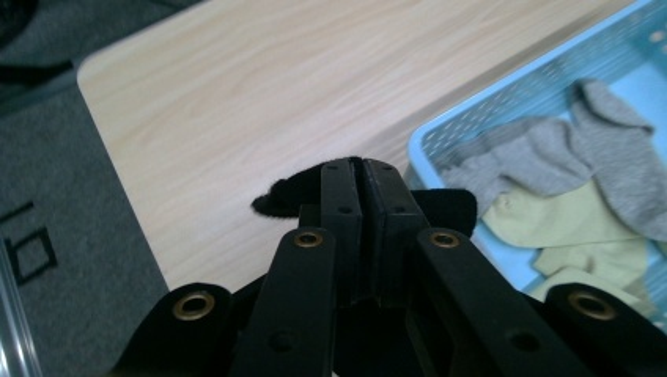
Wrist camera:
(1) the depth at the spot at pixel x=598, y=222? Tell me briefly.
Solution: About 0.281 m.
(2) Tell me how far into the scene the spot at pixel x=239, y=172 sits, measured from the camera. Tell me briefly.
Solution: Depth: 0.308 m.
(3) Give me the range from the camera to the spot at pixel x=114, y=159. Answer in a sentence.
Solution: Its depth is about 0.314 m.
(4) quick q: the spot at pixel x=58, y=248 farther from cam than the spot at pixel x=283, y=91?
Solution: Yes
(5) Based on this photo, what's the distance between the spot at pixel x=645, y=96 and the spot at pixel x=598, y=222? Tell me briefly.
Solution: Around 0.140 m, point to point.
